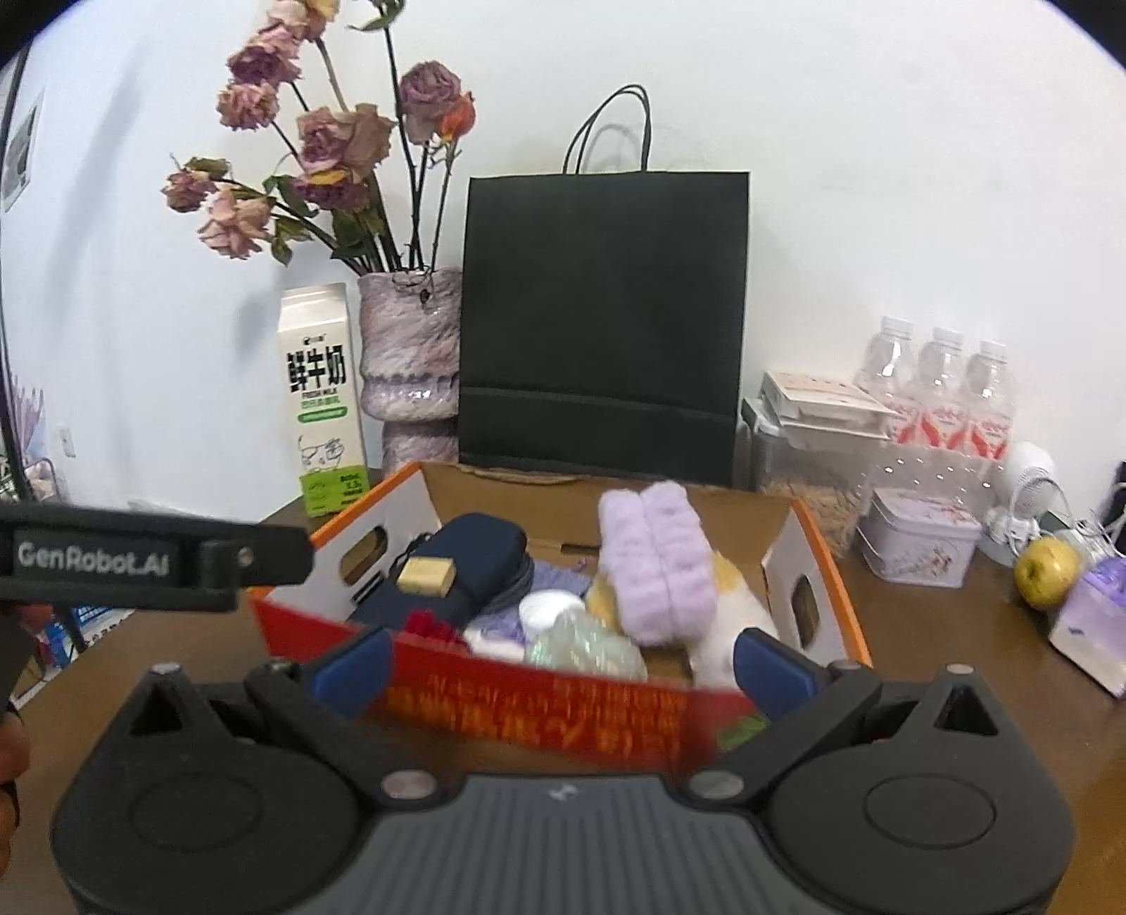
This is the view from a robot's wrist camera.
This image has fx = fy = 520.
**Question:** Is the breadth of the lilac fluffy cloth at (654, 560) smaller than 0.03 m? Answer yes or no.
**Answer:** No

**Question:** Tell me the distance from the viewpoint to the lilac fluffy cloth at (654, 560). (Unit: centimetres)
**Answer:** 27.4 cm

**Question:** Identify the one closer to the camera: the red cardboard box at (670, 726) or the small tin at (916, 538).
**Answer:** The red cardboard box

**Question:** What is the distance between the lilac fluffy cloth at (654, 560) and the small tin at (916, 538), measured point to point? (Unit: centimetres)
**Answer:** 28.0 cm

